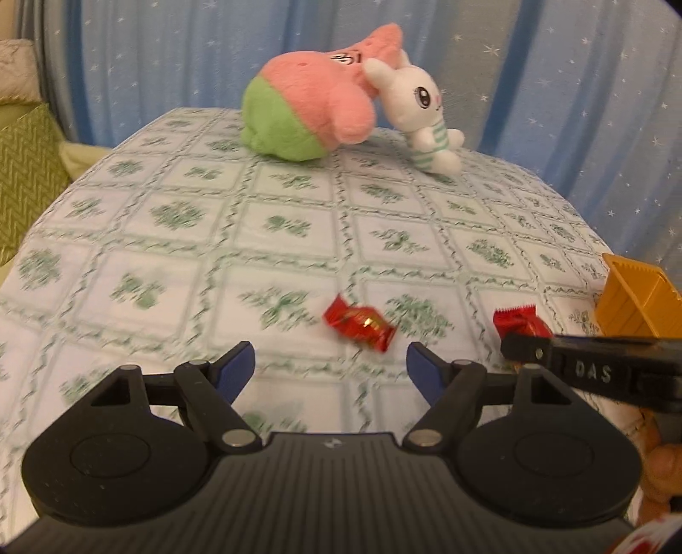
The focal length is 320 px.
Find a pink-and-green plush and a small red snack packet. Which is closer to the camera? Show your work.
Pink-and-green plush: at (306, 105), depth ≈ 29.8 cm
Small red snack packet: at (361, 324), depth ≈ 18.6 cm
Compare the depths: 18.6 < 29.8
Answer: small red snack packet
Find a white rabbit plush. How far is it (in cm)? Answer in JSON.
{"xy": [408, 93], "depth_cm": 33.3}
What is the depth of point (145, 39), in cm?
58.5
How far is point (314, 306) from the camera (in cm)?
21.0
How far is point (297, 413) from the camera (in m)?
0.154
